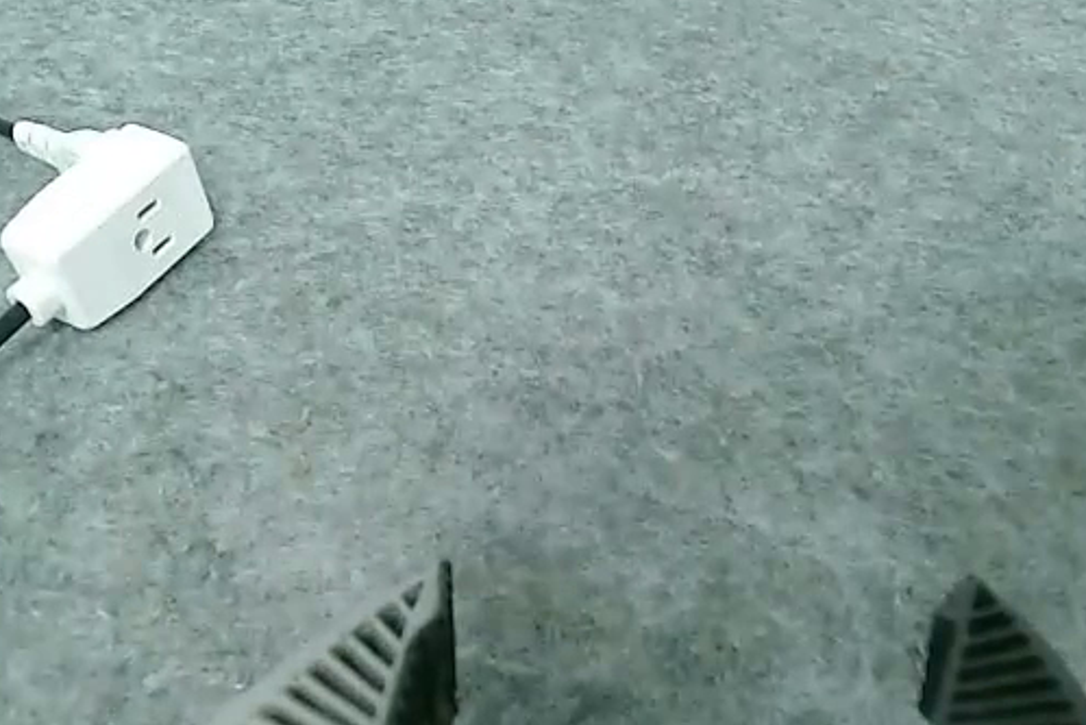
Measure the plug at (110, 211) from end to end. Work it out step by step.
Actual size ≈ 5.8 cm
Edges: (14, 301), (183, 144)
Apparent size = √((183 − 14)² + (301 − 144)²) = 231 px
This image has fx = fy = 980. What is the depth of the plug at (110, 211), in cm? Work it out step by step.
Depth = focal length × actual size ÷ apparent size = 980 × 5.8 ÷ 231 = 24.6 cm
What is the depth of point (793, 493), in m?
0.258
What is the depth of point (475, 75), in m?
0.344
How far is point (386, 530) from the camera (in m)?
0.235
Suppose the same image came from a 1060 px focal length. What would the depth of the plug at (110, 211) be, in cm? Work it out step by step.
Depth = focal length × actual size ÷ apparent size = 1060 × 5.8 ÷ 231 = 26.6 cm
